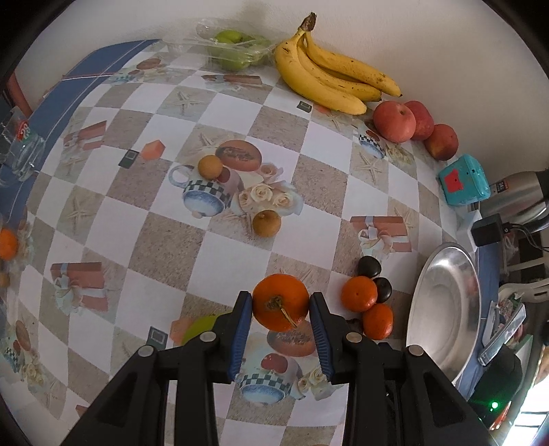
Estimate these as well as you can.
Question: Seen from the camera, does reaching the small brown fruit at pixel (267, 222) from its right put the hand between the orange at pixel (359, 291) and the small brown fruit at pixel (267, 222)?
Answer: Yes.

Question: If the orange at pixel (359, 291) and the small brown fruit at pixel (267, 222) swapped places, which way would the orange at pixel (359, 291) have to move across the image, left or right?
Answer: Left.

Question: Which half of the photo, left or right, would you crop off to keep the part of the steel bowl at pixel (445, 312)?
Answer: Left.

